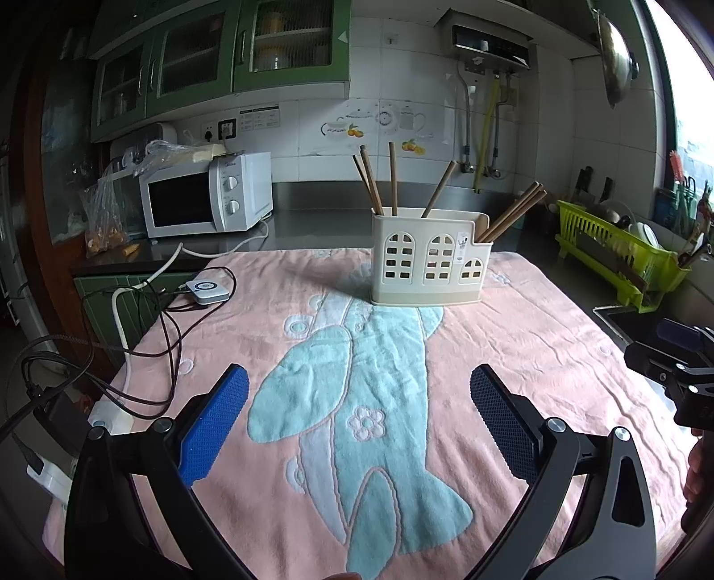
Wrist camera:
1. The surface at [155, 354] or the surface at [375, 439], which one's closer?
surface at [375, 439]
2. Now determine: the surface at [338, 214] or the surface at [373, 398], which is farther from the camera?
surface at [338, 214]
3. Estimate the distance from the camera to the surface at [538, 252]. I need it in millimetres. Leave out the unit.
756
4. depth of the surface at [177, 424]
I need it in millimetres. Leave out the unit.
63
